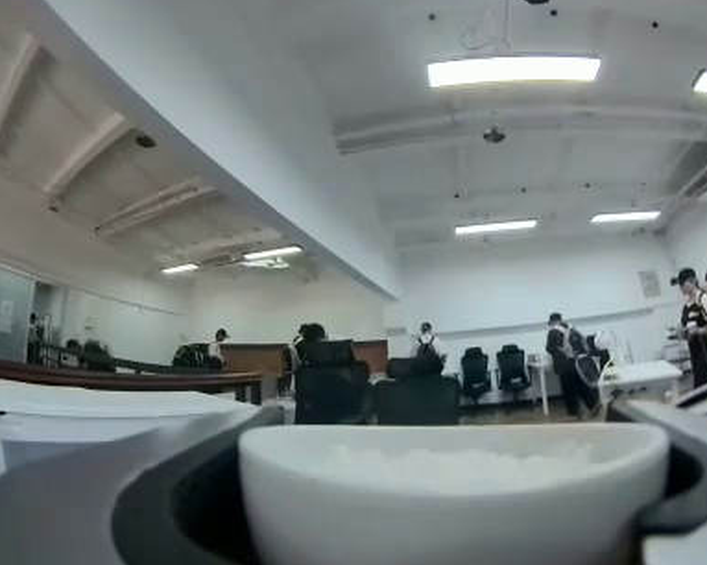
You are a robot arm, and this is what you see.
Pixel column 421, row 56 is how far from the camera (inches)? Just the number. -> 81
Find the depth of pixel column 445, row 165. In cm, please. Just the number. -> 336
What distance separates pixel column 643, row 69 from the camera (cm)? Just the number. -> 132
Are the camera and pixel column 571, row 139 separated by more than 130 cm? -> Yes
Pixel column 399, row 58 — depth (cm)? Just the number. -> 211
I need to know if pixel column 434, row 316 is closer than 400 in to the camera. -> Yes
